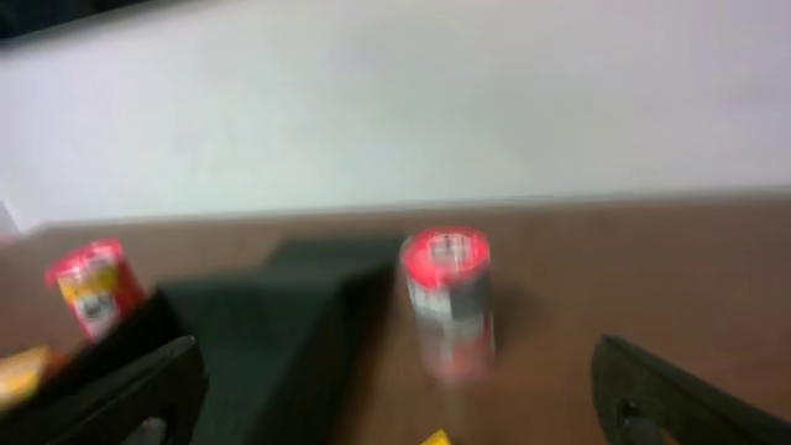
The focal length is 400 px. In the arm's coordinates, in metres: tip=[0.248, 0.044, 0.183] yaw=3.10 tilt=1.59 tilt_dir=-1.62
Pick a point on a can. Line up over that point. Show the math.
Can: at (446, 252)
Where the gripper would land: below the image
Offset right in the image ≈ 0.025 m
Offset up in the image ≈ 0.211 m
Image right, in the arm's axes = (cos(yaw), sin(yaw)) = (cos(3.10), sin(3.10)) = (-0.999, 0.042)
Image up, in the arm's axes = (-sin(yaw), cos(yaw)) = (-0.042, -0.999)
Move = offset right × image right + offset up × image up = 0.025 × (-0.999, 0.042) + 0.211 × (-0.042, -0.999) = (-0.034, -0.210) m
Target = tip + move = (0.248, 0.044) + (-0.034, -0.210) = (0.214, -0.166) m
Length of the move = √((-0.034)² + (-0.210)²) = 0.213 m
Lined up to begin with (within 0.02 m)? 0.213 ≥ 0.02, so no
